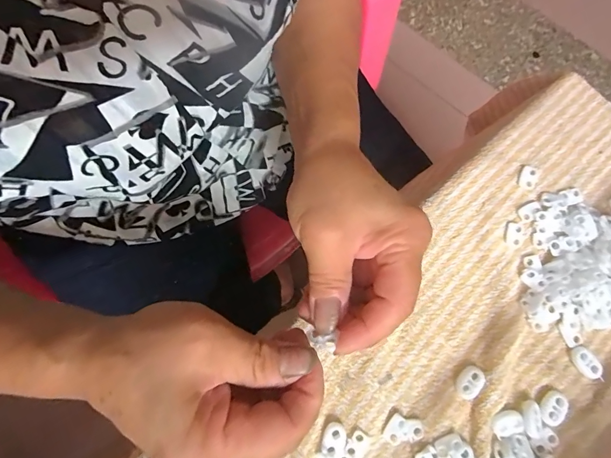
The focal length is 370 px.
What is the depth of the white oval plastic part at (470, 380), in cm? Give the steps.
Opposite edges: (480, 368), (460, 396)
Real size ≈ 2.4 cm
Size in pixels = sqrt((480 - 460)^2 + (396 - 368)^2) = 34 px
Distance = focal length * real size / size in pixels = 370 * 2.4 / 34 = 26.1 cm
